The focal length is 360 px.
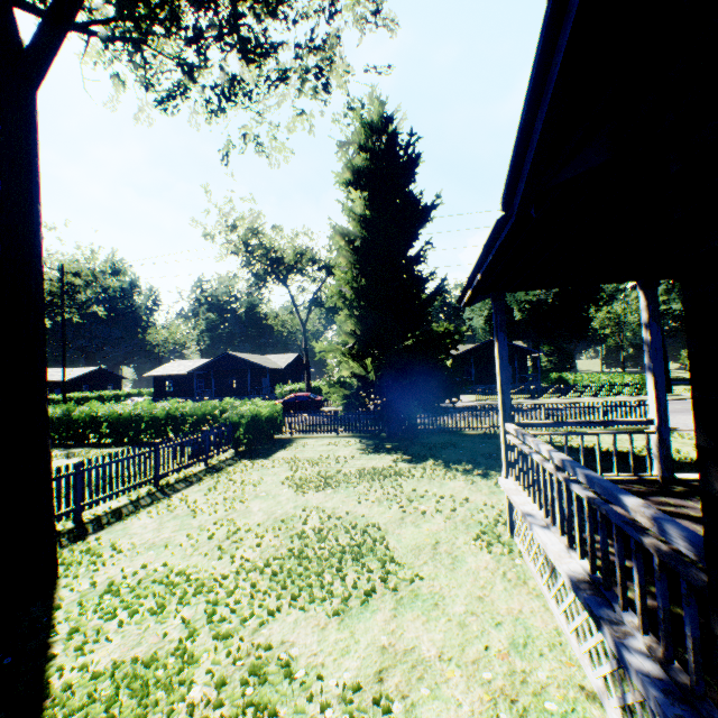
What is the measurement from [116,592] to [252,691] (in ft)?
10.3

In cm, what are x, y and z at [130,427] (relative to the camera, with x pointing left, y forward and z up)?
(1214, 1909, -367)

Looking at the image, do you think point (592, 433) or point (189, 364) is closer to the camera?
point (592, 433)

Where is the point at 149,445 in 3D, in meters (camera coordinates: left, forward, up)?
(6.16, 10.57, -2.56)

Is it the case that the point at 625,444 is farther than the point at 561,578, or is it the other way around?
the point at 625,444

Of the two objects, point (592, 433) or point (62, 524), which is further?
point (62, 524)

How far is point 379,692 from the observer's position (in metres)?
3.41

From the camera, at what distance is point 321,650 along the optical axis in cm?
405

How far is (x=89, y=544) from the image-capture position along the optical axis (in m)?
7.00

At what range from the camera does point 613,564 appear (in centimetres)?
371

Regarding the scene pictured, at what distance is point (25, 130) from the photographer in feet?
19.9

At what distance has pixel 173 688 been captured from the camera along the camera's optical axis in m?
3.58

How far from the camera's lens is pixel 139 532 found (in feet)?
24.7

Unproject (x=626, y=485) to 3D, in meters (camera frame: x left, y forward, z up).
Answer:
(-4.53, 6.07, -2.14)

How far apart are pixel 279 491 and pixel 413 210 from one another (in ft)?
42.0

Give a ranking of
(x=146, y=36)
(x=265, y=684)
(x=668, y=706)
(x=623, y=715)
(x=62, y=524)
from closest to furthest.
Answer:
1. (x=668, y=706)
2. (x=623, y=715)
3. (x=265, y=684)
4. (x=146, y=36)
5. (x=62, y=524)

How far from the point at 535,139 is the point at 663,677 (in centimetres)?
358

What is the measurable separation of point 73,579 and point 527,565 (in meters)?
7.23

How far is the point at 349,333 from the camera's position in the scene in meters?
16.5

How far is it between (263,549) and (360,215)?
531 inches

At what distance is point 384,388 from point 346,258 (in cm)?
626

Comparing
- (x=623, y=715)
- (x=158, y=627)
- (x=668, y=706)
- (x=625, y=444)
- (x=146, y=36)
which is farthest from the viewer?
(x=625, y=444)

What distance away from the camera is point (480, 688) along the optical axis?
11.4 ft
